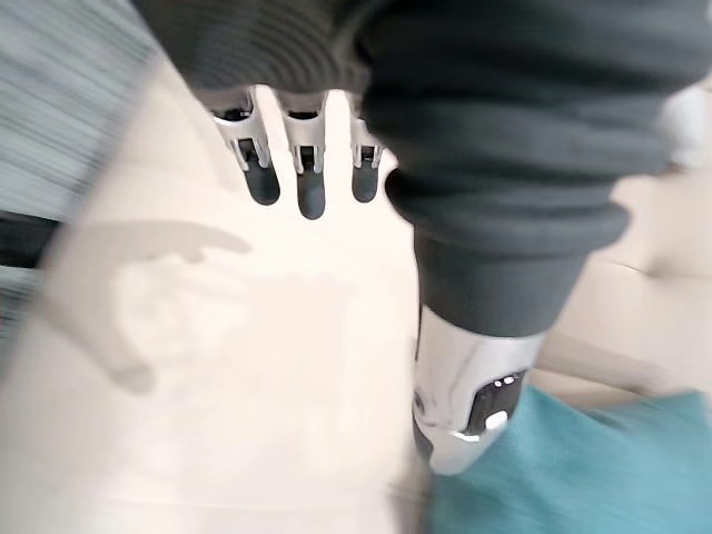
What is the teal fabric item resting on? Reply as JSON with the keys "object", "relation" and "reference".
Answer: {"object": "teal fabric item", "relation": "on", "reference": "cream-coloured surface"}
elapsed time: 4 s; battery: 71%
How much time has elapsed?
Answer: 4 seconds
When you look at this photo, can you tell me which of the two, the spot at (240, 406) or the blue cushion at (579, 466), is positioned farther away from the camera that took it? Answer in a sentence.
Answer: Of the pair the spot at (240, 406) and the blue cushion at (579, 466), the one farther out is the blue cushion at (579, 466).
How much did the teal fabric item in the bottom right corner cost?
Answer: The photo can't show what it cost, so I can't tell.
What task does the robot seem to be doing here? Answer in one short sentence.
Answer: The robot hand seems to be moving over a pale, soft surface, but it holds nothing visible, so the exact task isn't clear.
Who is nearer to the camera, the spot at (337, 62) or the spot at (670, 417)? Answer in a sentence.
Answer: Of the spot at (337, 62) and the spot at (670, 417), the camera is closer to the spot at (337, 62).
